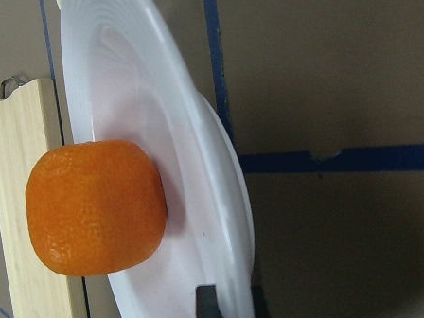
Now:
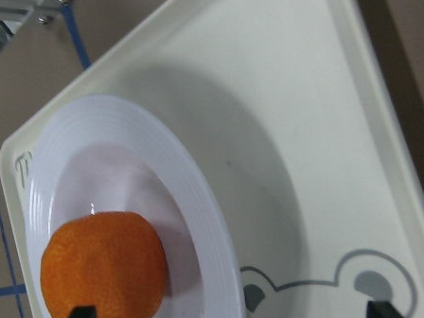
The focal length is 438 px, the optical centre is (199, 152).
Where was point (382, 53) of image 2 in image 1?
out of view
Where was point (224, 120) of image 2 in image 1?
out of view
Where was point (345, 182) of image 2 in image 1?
out of view
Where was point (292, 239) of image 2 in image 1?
out of view
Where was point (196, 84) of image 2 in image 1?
out of view
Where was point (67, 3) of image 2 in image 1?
out of view
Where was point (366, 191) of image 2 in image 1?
out of view
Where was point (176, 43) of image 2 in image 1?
out of view
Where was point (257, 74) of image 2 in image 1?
out of view
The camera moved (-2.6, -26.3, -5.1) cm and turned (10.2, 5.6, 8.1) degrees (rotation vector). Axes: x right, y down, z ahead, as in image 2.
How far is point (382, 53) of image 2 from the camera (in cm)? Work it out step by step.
In image 1: out of view, so can't triangulate
Estimated depth ≈ 17.5 cm
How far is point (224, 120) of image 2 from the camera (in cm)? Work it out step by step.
In image 1: out of view, so can't triangulate
Estimated depth ≈ 23.6 cm
